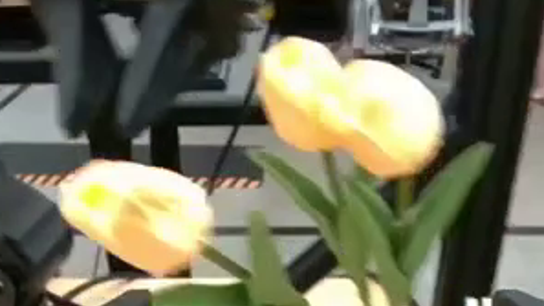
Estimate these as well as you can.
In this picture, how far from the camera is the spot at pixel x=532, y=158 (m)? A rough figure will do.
3.0 m
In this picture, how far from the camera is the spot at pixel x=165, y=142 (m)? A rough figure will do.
1.6 m
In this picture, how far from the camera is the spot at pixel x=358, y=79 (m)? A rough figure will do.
0.2 m
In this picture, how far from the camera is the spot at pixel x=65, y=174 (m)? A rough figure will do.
2.7 m
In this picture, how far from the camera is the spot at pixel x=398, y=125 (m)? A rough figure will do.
0.2 m
